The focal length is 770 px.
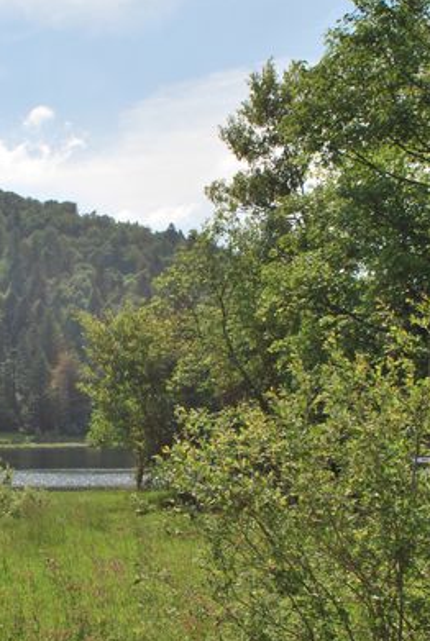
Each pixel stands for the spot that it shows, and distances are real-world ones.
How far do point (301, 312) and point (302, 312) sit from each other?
8cm

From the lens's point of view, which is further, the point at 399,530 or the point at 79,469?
the point at 79,469

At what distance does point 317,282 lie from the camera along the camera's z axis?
1683 cm

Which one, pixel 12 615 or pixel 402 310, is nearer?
pixel 12 615

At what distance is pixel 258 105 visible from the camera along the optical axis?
92.8ft

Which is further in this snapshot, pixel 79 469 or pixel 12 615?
pixel 79 469

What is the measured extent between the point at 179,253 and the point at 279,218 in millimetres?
4285

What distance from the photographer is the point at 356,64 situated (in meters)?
16.5

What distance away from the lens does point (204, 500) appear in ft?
16.1

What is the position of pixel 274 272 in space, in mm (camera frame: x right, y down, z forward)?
(1374, -1094, 18281)

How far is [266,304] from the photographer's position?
18069 millimetres

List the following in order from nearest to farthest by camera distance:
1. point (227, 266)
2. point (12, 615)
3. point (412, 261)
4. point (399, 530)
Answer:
point (399, 530)
point (12, 615)
point (412, 261)
point (227, 266)

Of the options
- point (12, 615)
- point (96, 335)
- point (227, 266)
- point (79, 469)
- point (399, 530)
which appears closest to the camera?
point (399, 530)

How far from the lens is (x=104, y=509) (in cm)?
1978

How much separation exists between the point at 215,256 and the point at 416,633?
22870 millimetres

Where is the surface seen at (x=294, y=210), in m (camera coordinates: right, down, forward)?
(2.06, -2.87, 20.68)

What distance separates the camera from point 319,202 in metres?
18.7

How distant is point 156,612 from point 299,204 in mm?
15216

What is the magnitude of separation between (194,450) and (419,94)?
13.0m

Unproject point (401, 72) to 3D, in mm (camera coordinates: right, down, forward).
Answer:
(3628, -4856, 15826)

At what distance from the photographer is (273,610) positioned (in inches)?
186

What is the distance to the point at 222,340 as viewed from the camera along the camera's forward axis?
27.8 m

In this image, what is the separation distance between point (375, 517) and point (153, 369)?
33.4 metres
